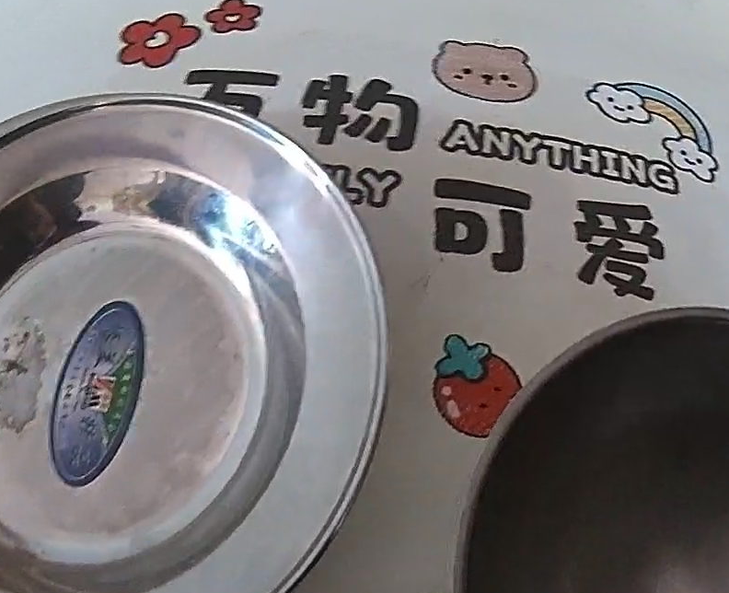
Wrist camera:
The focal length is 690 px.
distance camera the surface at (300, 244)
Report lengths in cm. 18.1 cm, roughly.
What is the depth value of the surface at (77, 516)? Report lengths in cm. The camera is 16.4 cm from the surface at (77, 516).
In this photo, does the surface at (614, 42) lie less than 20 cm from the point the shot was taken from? No
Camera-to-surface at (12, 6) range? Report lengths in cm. 26.0 cm, roughly.
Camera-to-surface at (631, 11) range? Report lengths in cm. The surface at (631, 11) sits about 28.2 cm away.
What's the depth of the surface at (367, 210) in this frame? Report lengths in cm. Roughly 22.0 cm.
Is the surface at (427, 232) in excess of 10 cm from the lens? Yes
